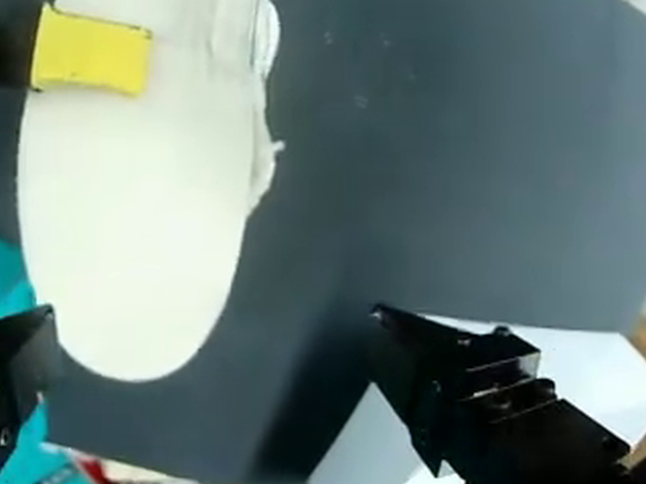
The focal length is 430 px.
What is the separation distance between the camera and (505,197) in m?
0.374

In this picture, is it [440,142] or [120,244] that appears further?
[440,142]

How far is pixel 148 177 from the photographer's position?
135mm

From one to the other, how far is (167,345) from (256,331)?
24.8cm

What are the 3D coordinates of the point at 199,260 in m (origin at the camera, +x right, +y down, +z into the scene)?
(-0.043, 0.007, 0.148)

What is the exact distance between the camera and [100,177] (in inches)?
5.09

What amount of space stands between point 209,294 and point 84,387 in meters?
0.369

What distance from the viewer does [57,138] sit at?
120 millimetres

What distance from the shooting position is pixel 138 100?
4.98 inches

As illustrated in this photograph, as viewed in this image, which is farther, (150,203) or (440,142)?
(440,142)

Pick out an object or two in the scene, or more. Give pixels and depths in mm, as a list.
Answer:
- insole (160, 73): 126 mm

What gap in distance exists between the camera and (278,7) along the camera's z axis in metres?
0.277

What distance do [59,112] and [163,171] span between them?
4.2 centimetres

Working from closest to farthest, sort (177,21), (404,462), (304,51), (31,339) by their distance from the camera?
(31,339) → (177,21) → (304,51) → (404,462)

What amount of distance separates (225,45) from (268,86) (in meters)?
0.181

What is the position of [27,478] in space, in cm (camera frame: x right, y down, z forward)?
(-94.4, 91.7, 109.0)

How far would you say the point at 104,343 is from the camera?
0.472 ft

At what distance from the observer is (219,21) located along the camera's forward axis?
12.5 centimetres
